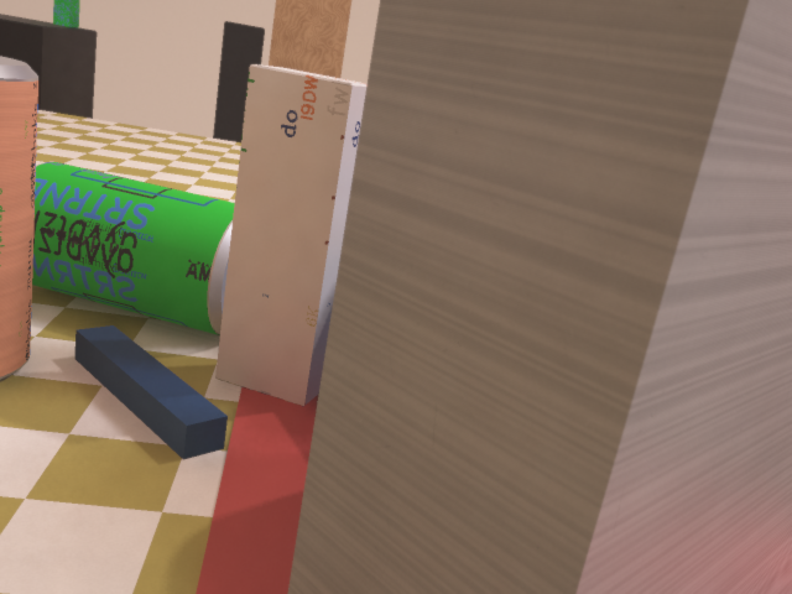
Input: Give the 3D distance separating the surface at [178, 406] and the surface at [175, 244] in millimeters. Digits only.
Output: 99
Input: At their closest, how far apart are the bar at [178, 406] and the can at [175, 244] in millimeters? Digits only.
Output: 26
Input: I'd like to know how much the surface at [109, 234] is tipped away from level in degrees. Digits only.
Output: 68
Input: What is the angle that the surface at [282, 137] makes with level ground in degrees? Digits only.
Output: 90
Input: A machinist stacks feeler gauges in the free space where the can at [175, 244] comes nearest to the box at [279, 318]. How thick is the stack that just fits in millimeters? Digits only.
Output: 15
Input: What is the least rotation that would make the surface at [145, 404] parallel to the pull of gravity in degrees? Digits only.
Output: 0
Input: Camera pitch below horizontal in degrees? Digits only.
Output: 17
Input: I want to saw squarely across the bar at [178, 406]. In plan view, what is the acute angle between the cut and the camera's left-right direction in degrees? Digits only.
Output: 47
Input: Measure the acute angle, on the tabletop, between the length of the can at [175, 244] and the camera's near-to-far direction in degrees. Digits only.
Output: 78
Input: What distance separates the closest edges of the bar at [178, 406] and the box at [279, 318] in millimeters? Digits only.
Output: 27
